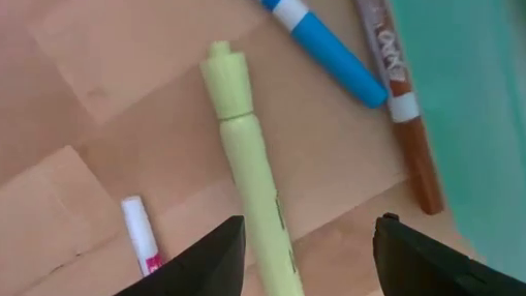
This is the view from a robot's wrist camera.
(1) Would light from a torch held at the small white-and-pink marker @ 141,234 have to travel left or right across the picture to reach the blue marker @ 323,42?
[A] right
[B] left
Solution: A
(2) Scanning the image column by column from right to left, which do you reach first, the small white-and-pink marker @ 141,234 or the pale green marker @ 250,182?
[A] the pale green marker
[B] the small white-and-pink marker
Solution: A
